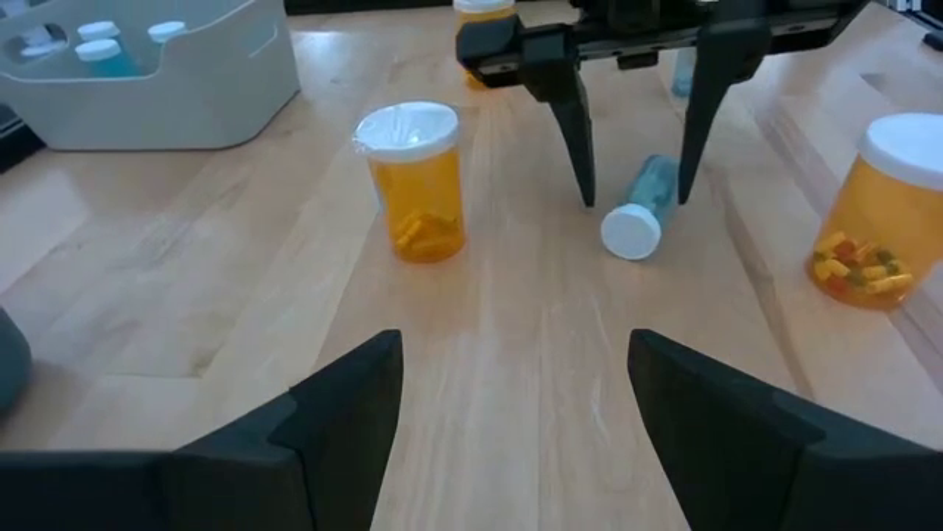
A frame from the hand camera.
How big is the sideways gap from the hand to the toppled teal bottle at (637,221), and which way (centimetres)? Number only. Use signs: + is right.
+6.3
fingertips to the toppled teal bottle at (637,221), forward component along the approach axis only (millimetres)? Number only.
115
